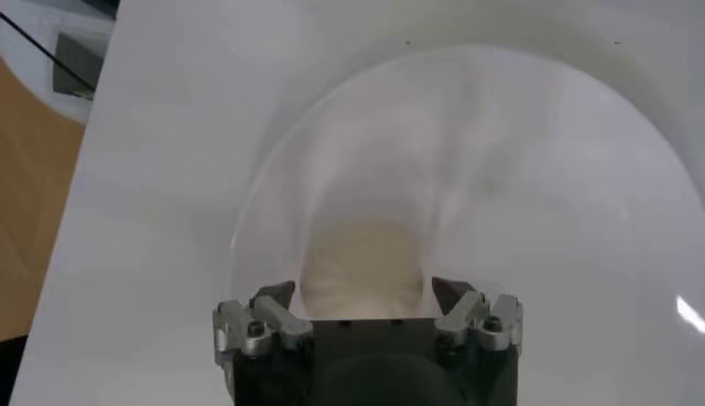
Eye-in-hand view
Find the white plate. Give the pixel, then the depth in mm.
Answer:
column 573, row 211, 256 mm
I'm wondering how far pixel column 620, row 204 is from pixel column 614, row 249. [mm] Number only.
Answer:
32
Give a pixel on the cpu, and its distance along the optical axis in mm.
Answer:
Not in frame
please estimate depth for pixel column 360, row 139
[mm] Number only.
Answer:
242
